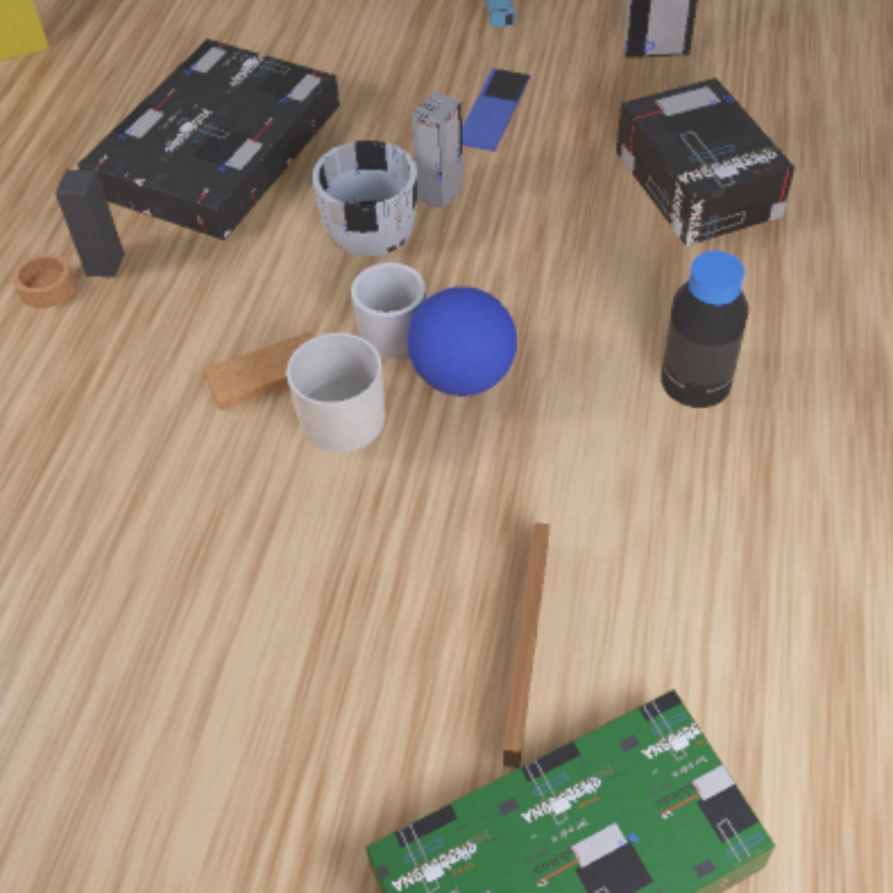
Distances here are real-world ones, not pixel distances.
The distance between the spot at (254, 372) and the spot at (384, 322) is 3.4 inches.
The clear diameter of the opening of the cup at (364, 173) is 2.4 inches.
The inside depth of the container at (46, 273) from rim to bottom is 0.5 inches.
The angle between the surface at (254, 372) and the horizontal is 1°.
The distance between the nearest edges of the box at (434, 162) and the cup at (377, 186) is 0.3 inches.
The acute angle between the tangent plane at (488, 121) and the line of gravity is 90°.
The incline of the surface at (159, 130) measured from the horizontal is 0°.
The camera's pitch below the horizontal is 54°.
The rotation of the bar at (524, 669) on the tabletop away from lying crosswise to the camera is 81°.
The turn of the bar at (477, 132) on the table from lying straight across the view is 71°.
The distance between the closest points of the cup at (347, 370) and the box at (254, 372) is 0.5 inches.
